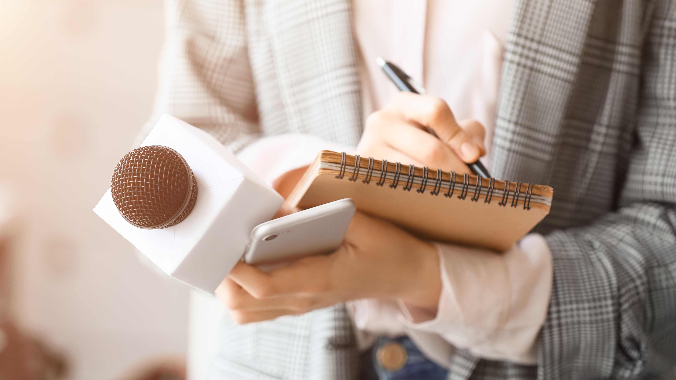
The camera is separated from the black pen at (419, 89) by 36.0cm.
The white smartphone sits 25.7cm from the camera.
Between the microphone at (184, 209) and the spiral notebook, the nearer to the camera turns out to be the microphone.
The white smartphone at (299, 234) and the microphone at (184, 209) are 6.7cm apart.
